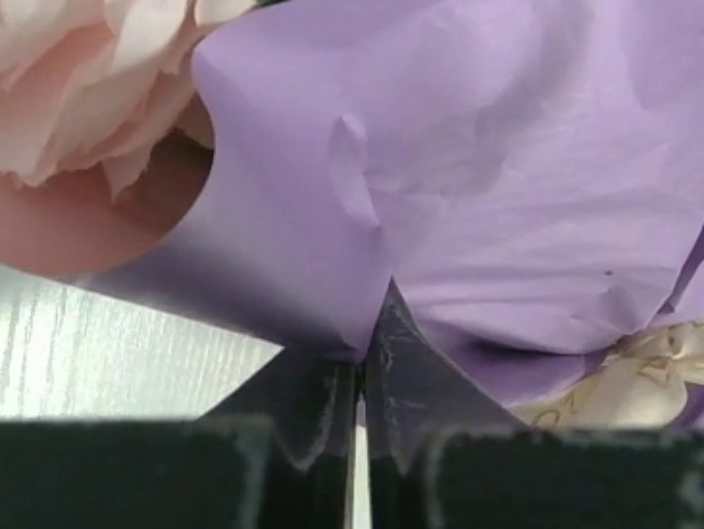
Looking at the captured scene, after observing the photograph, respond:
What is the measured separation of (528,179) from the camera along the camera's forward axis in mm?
171

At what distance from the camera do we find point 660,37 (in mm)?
161

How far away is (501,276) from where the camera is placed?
0.609 feet

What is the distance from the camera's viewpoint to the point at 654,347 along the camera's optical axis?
0.22m

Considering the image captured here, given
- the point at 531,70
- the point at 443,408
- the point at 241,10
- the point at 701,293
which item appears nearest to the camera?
the point at 443,408

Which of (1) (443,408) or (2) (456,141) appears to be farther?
(2) (456,141)

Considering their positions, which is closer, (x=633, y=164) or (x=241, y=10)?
(x=241, y=10)

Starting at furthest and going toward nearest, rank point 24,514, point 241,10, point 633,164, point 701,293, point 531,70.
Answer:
point 701,293, point 633,164, point 531,70, point 241,10, point 24,514

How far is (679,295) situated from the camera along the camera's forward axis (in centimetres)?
20.7

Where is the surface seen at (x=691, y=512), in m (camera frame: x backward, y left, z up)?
(-0.035, -0.016, -0.011)

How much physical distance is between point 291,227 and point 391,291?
1.19 inches

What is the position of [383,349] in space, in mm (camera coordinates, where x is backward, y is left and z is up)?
(-109, -5, -12)

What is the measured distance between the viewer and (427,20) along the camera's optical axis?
5.30 inches

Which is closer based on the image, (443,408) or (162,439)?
(162,439)

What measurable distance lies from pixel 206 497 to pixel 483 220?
0.14 metres

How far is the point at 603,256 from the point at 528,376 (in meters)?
0.04

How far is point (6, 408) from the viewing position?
137 millimetres

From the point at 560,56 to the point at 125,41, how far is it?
0.09 metres

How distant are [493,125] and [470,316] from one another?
0.05 m

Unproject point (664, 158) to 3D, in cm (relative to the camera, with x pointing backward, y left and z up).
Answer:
(-18.1, -7.6, 2.5)

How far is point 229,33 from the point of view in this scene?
114mm

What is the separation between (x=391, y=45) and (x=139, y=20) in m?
0.05

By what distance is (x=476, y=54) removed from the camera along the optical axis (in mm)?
145
